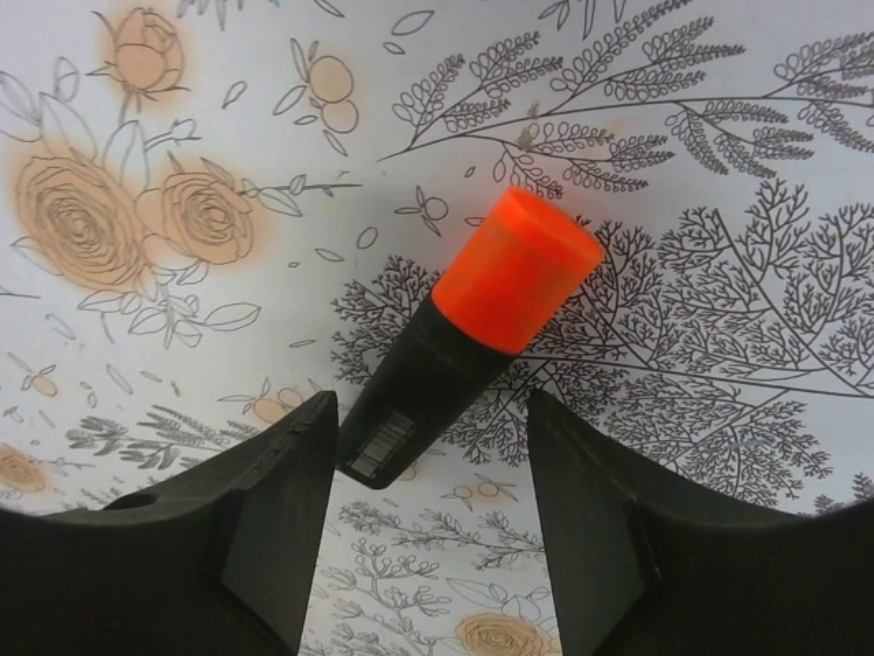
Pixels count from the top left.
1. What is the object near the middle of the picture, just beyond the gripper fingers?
It looks like a short, chunky marker or highlighter.
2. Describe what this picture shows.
A black and orange marker-like object lies on a white surface printed with flowers and leafy branches, with two dark gripper fingers reaching in from the bottom.
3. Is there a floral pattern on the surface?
Yes, the surface is printed with flowers and leaves.
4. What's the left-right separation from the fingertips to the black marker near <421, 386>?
Left 0.1in
